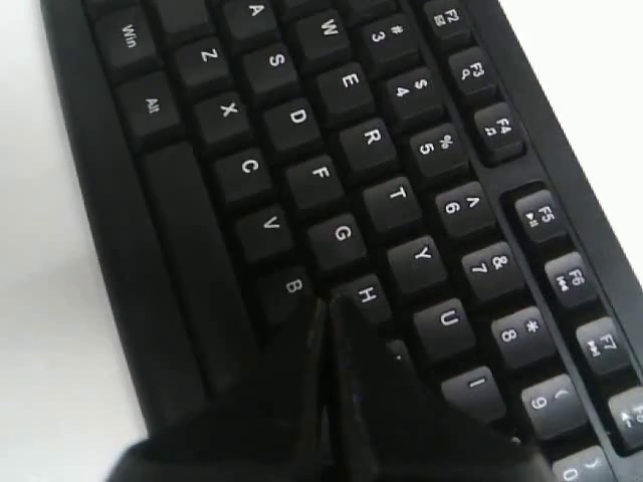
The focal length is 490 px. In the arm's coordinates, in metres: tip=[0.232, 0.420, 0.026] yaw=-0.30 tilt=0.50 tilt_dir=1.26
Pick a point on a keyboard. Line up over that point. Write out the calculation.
Keyboard: at (301, 121)
Spot straight below the gripper: (324, 350)
Offset right in the image ≈ -0.007 m
Offset up in the image ≈ 0.068 m
Image right, in the arm's axes = (cos(yaw), sin(yaw)) = (cos(-0.30), sin(-0.30)) = (0.955, -0.296)
Image up, in the arm's axes = (-sin(yaw), cos(yaw)) = (0.296, 0.955)
Move = offset right * image right + offset up * image up = -0.007 * (0.955, -0.296) + 0.068 * (0.296, 0.955) = (0.013, 0.067) m
New position = tip + move = (0.232, 0.420) + (0.013, 0.067) = (0.245, 0.487) m
Length of the move = sqrt(0.013^2 + 0.067^2) = 0.068 m
Lined up to begin with (within 0.02 m)? 0.068 >= 0.02, so no
